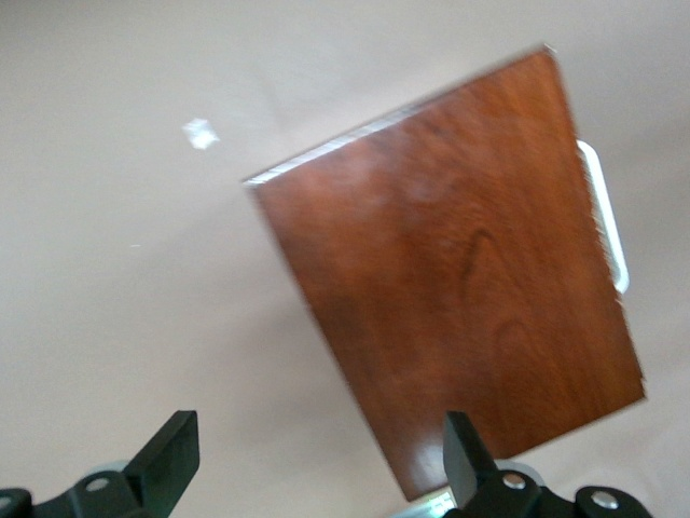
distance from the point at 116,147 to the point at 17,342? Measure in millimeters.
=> 295 mm
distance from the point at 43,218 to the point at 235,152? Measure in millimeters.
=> 251 mm
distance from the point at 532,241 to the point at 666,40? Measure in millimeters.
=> 390 mm
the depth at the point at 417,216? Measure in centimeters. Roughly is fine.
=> 34 cm
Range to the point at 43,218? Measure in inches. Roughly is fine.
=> 20 in
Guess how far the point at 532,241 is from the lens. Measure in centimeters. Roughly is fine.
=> 35 cm
